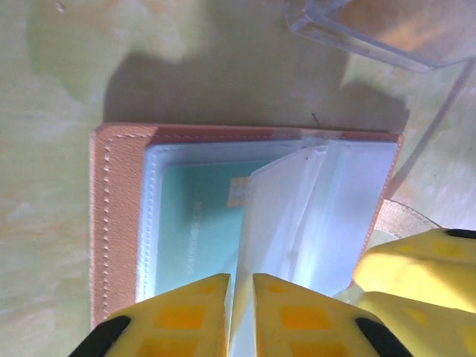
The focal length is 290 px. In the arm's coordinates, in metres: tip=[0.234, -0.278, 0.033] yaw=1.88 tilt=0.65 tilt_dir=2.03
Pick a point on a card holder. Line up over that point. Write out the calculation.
Card holder: at (115, 222)
Spot straight below the gripper: (217, 247)
Offset right in the picture: about -0.031 m
Offset up in the picture: about 0.017 m
Picture right, in the arm's axes = (cos(yaw), sin(yaw)) = (cos(1.88), sin(1.88)) = (-0.304, 0.953)
Picture up, in the arm's axes = (-sin(yaw), cos(yaw)) = (-0.953, -0.304)
Move = offset right * picture right + offset up * picture up = -0.031 * (-0.304, 0.953) + 0.017 * (-0.953, -0.304) = (-0.007, -0.035) m
Target = tip + move = (0.234, -0.278) + (-0.007, -0.035) = (0.227, -0.313) m
Distance to move = sqrt((-0.007)^2 + (-0.035)^2) = 0.036 m
Lined up before moving (within 0.02 m)? 0.036 >= 0.02, so no
